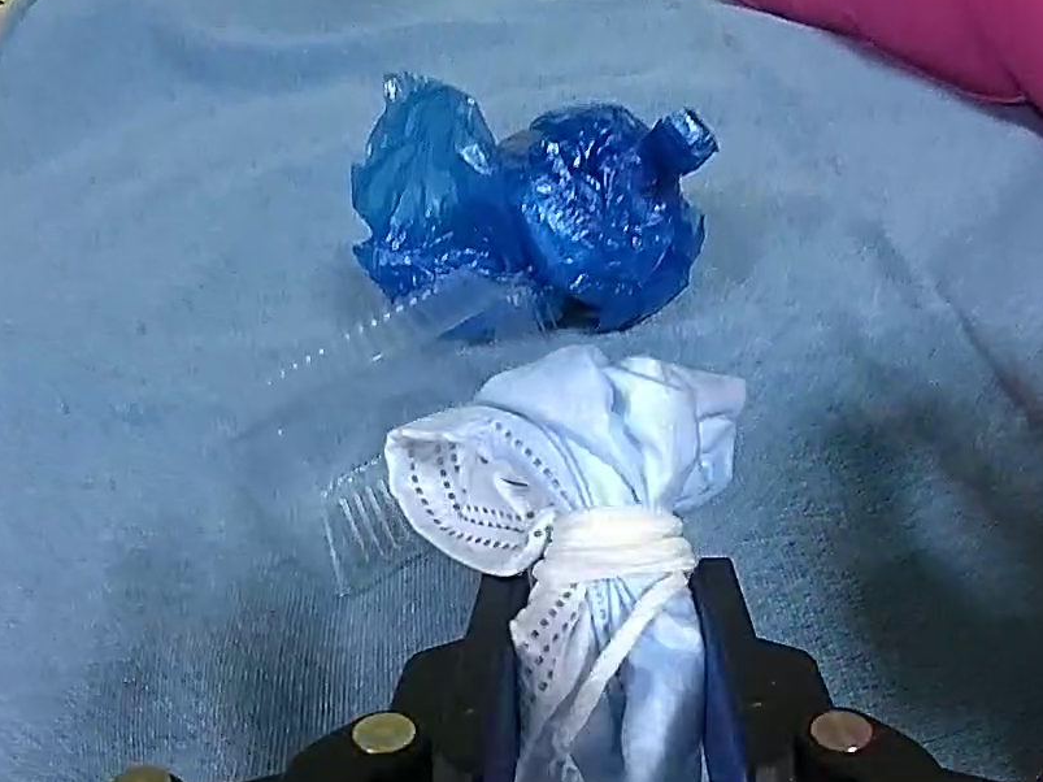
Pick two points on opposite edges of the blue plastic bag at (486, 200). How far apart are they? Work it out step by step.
True size ≈ 10.5 cm
Opposite edges: (352, 183), (702, 228)
Size in the image = √((702 - 352)² + (228 - 183)²) = 353 px
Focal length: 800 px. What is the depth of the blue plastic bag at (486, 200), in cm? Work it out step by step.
Depth = focal length × true size / size in the image = 800 × 10.5 / 353 = 23.8 cm
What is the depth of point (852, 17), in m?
0.416
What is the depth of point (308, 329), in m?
0.269
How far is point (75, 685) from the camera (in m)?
0.169
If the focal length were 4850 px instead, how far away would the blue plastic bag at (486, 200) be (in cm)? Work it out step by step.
Depth = focal length × true size / size in the image = 4850 × 10.5 / 353 = 144.3 cm
